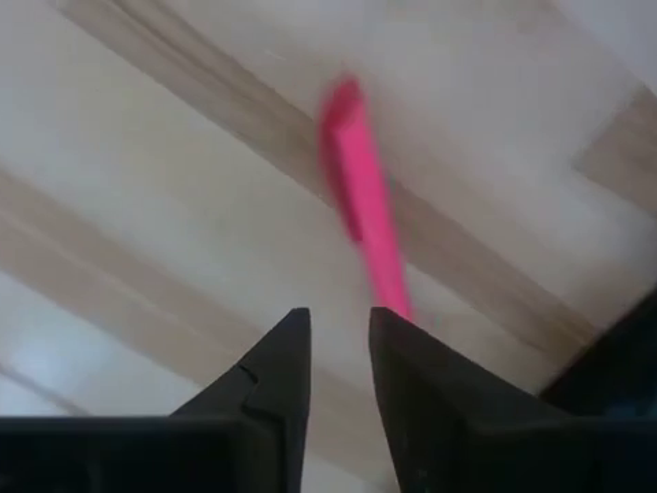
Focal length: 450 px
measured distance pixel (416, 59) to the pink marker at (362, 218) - 5.0 cm
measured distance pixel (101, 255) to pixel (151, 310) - 2.6 cm
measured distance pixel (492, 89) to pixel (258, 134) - 7.2 cm
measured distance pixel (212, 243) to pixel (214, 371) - 5.3 cm
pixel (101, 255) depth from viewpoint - 15.2 cm
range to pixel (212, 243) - 15.2 cm
